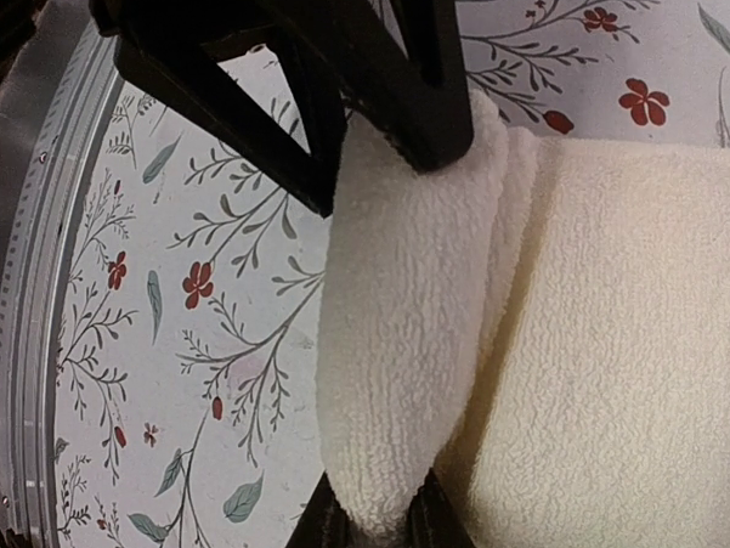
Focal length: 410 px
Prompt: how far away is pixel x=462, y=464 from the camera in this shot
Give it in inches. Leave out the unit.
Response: 3.6

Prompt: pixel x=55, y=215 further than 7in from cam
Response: yes

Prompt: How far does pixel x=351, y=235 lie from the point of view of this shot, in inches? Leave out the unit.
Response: 3.3

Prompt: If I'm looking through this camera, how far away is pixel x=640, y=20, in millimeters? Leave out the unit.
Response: 100

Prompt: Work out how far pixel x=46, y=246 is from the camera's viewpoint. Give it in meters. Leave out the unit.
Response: 0.226

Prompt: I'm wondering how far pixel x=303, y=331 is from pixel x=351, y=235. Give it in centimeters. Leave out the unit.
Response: 5.6

